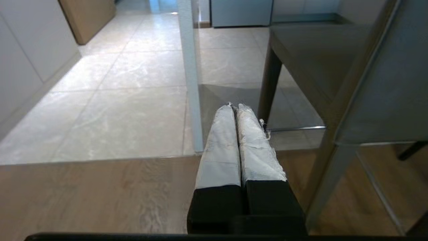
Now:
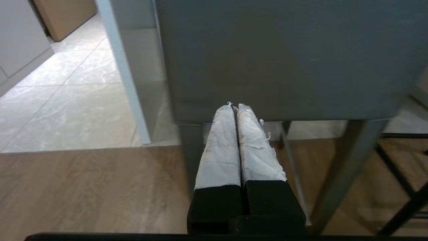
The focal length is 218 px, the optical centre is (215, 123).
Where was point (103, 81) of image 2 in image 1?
[138, 85]
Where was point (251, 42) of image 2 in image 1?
out of view
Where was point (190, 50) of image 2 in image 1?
[412, 67]
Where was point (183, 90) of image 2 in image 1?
[373, 110]
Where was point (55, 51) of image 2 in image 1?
[82, 55]
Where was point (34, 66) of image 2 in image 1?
[65, 70]
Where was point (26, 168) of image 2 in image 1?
[79, 179]
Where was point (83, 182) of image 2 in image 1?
[141, 193]
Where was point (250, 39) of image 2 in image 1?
out of view
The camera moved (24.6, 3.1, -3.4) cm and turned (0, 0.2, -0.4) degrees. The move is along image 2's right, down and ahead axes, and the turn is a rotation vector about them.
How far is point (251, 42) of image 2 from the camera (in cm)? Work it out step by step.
In image 1: out of view, so can't triangulate
Estimated depth ~ 26.5 cm
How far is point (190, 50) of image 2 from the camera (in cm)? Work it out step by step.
In image 1: (412, 67)
Lens distortion: small
With the camera's turn undone = (412, 67) rotated by (0, -0.2, 0.4) degrees = (411, 69)
Parallax in x = 411 - 190 = 221 px
Pixels from centre = 411 - 215 = 196 px
Depth = (focal length * move right - pixels from centre * move ahead) / parallax = (218 * 24.6 - 196 * (-3.4)) / 221 = (5362.8 - (-666.4)) / 221 = 6029.2 / 221 = 27.3 cm
